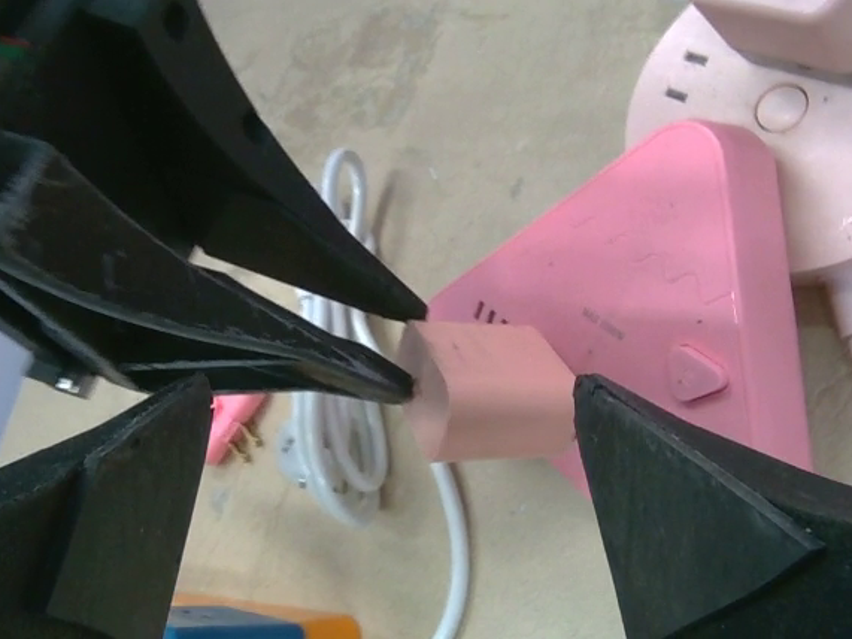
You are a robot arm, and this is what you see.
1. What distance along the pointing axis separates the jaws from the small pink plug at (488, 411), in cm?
1.2 cm
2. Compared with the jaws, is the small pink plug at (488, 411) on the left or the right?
Right
